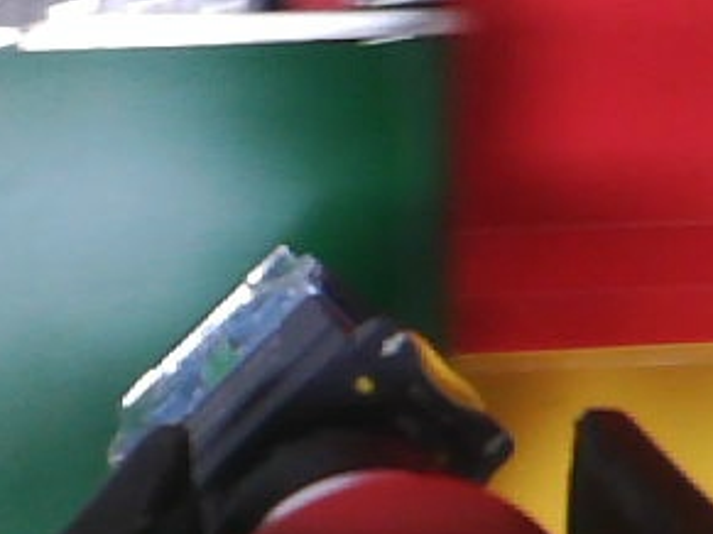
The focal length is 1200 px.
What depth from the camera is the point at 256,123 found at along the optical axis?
8.68 inches

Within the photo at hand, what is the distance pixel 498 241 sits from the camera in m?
0.291

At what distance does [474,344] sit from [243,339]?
0.125 meters

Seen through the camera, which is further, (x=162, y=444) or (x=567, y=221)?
(x=567, y=221)

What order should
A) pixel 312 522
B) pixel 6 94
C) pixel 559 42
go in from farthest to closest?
pixel 559 42
pixel 6 94
pixel 312 522

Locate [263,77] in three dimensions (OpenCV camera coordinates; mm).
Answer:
(-17, -35, 219)

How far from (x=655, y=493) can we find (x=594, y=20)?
21.1 centimetres

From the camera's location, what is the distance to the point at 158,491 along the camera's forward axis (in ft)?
0.325

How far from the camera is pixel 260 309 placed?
15.6 cm

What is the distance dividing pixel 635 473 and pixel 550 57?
0.667 ft

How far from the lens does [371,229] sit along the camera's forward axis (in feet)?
0.738

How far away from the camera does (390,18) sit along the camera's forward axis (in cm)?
21.9

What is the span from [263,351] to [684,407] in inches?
7.34

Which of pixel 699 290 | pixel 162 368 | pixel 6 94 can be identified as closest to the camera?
pixel 162 368

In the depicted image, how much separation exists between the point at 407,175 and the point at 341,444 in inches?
3.98

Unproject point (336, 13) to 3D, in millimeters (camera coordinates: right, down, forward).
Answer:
(-4, -47, 219)

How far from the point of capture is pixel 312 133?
22.1 centimetres

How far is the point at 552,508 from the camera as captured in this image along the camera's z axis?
1.001ft

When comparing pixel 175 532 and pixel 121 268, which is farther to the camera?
pixel 121 268

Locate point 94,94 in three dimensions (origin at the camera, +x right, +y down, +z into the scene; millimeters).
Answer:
(-48, -31, 218)

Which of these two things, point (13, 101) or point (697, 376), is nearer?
point (13, 101)

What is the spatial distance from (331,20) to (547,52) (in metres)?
0.087

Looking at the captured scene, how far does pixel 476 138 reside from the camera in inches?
11.43
